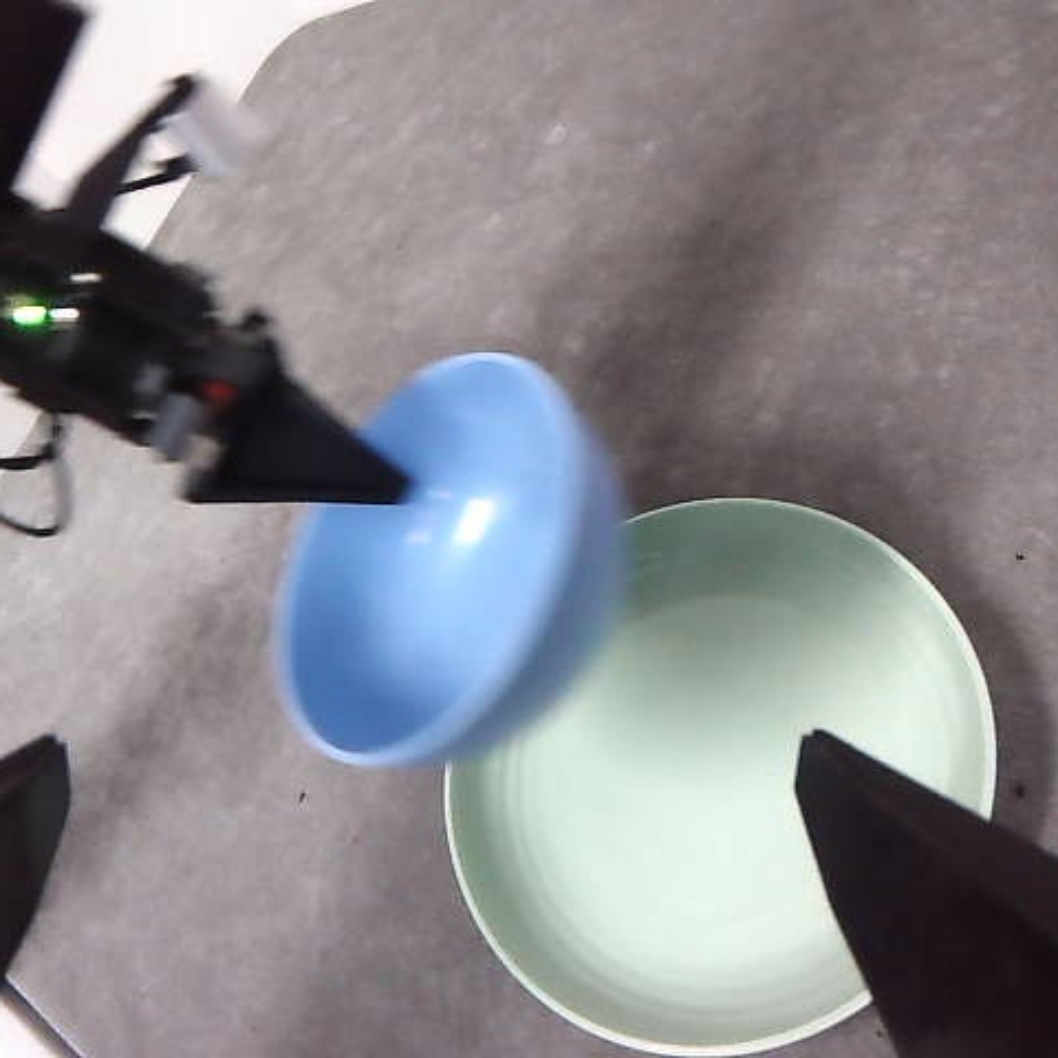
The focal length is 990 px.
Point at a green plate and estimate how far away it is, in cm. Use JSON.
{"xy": [638, 869], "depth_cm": 36.2}
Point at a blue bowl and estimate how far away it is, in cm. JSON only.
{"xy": [441, 616], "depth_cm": 37.2}
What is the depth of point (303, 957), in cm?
42.9
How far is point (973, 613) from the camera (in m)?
0.345
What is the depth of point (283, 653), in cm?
37.0
